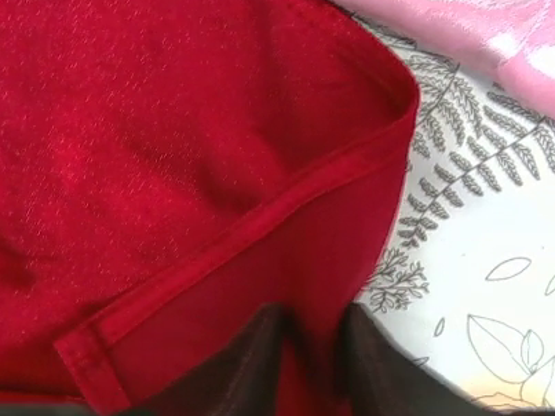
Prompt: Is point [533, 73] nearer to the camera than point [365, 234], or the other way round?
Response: point [533, 73]

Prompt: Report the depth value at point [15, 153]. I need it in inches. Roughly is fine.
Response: 6 inches

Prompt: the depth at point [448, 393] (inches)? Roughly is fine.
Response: 3 inches

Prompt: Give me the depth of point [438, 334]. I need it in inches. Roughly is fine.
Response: 6 inches

